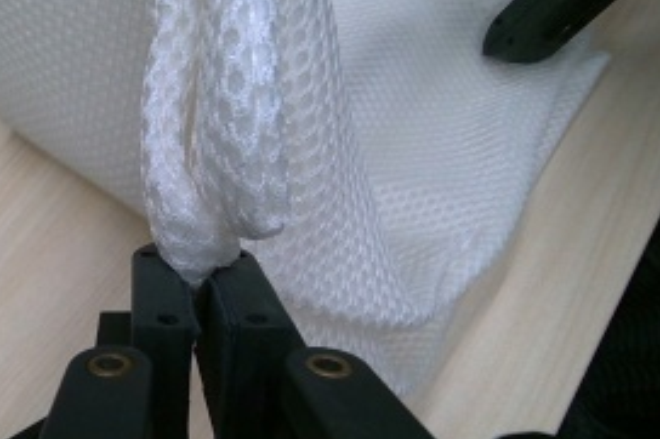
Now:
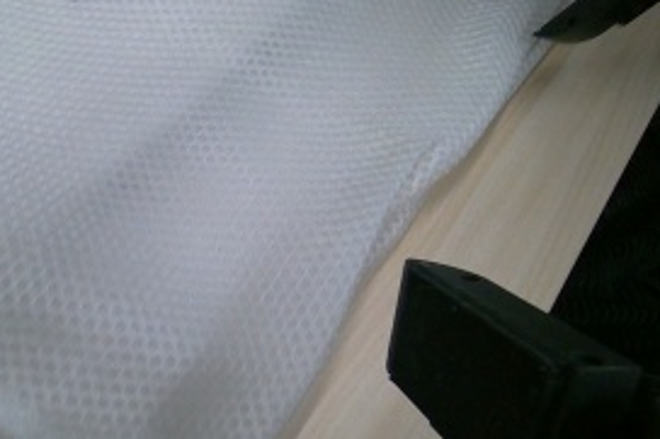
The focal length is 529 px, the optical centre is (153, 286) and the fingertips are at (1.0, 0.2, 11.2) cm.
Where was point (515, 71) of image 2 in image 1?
[532, 161]
